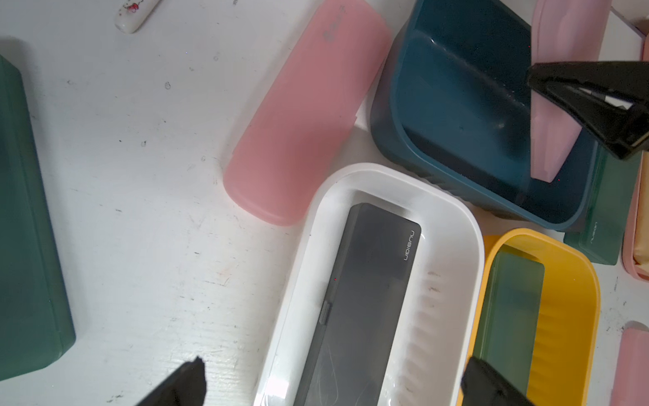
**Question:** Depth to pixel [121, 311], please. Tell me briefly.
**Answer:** 218 millimeters, roughly.

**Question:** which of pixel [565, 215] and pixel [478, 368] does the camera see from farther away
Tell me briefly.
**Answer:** Pixel [565, 215].

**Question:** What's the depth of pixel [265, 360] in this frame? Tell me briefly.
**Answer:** Its depth is about 183 millimeters.

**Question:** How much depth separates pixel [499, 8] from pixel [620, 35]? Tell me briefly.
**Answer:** It's 164 millimeters deeper.

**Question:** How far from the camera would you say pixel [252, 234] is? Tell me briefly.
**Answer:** Its depth is about 249 millimeters.

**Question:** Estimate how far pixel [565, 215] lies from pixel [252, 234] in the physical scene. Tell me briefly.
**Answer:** It's about 316 millimeters.

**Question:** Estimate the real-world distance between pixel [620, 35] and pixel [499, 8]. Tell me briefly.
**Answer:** About 345 millimeters.

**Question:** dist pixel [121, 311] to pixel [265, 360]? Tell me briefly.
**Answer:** Close to 123 millimeters.

